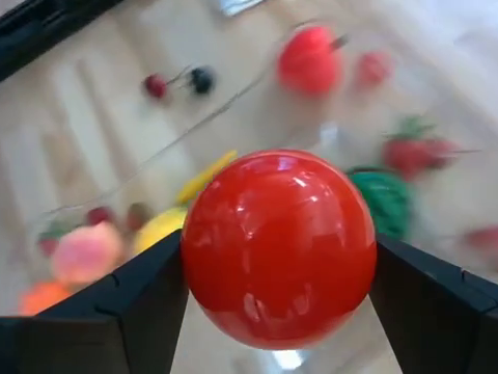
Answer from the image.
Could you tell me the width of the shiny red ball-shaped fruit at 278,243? Something like 5.0 cm.
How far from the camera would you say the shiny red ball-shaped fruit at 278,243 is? Estimated at 7.9 cm.
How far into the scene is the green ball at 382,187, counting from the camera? 22.0 cm from the camera.
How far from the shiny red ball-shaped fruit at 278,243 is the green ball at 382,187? Around 16.1 cm.
